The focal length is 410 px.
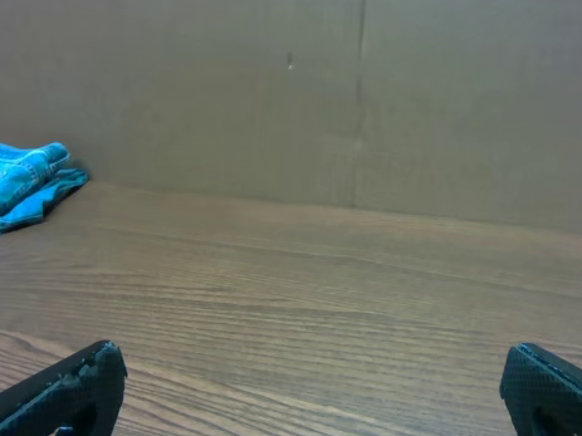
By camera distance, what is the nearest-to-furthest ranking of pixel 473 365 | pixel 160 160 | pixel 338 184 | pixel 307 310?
pixel 473 365 → pixel 307 310 → pixel 338 184 → pixel 160 160

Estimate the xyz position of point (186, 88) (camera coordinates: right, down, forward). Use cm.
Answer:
(-16.1, -20.2, 64.1)

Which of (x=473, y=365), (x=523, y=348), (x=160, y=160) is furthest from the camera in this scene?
(x=160, y=160)

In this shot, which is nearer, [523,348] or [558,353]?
[523,348]

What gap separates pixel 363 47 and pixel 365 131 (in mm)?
114

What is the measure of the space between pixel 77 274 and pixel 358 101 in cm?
42.2

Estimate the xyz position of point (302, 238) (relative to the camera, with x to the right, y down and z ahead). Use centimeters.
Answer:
(1.7, 2.7, 55.7)

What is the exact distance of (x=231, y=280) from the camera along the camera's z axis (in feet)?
1.539

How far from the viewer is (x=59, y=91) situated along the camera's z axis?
2.370ft

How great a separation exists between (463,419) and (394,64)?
42.4 centimetres

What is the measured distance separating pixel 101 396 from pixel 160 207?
1.986 ft

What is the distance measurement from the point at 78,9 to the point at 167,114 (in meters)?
0.203

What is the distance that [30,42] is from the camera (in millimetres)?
695

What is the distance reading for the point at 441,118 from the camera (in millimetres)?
539

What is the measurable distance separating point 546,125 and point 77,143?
0.764m

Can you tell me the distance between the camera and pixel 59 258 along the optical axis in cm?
52.8

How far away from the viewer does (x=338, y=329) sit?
38.6 cm

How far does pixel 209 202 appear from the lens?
2.225 feet

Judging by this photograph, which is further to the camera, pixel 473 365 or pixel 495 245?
pixel 495 245

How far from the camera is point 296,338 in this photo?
14.86 inches

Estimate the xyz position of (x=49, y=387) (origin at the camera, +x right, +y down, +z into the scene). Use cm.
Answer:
(-4.1, 2.9, 7.2)

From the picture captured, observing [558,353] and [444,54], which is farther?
[444,54]

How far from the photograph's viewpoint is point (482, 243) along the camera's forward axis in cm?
52.8
